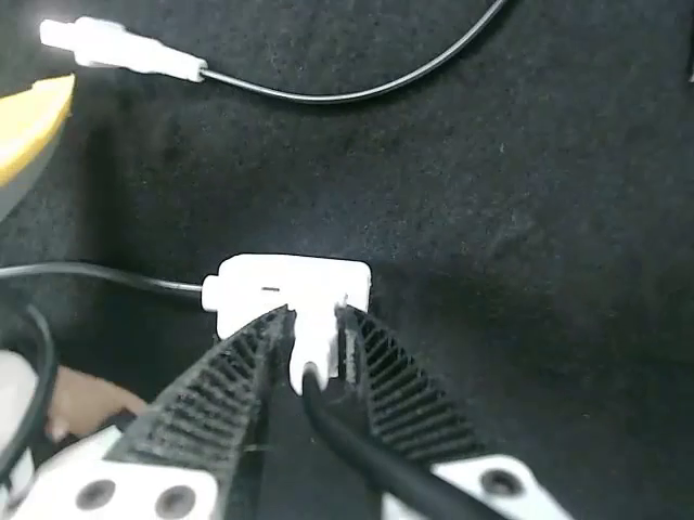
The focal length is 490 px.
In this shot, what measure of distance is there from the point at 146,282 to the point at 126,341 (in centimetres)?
2.6

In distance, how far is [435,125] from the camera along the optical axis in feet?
0.530

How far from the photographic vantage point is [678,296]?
0.511 feet

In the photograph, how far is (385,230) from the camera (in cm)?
16.9

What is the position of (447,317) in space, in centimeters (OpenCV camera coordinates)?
(3.7, 2.2, 16.9)

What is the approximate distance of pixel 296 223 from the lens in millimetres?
173

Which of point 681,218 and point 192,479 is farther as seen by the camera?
point 681,218

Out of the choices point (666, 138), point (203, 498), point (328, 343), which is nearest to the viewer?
point (203, 498)

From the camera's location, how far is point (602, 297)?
0.524 ft

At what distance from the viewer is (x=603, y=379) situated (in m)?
0.163

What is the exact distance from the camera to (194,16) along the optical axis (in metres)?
0.170

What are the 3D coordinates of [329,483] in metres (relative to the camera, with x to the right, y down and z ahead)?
(-0.004, 0.086, 0.184)

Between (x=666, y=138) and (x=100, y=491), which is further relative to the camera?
(x=666, y=138)

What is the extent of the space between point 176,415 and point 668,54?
16.7 cm

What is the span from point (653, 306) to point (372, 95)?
4.43 inches

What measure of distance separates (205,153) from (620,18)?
14.0 cm

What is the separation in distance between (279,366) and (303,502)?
0.319ft

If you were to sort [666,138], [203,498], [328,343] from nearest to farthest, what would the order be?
[203,498] < [328,343] < [666,138]

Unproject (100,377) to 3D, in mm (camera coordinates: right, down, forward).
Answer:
(-95, 49, 195)

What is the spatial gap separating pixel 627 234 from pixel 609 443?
0.229ft

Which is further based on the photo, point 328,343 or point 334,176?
point 334,176

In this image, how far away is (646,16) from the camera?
0.148 m

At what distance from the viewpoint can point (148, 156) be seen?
0.589 ft
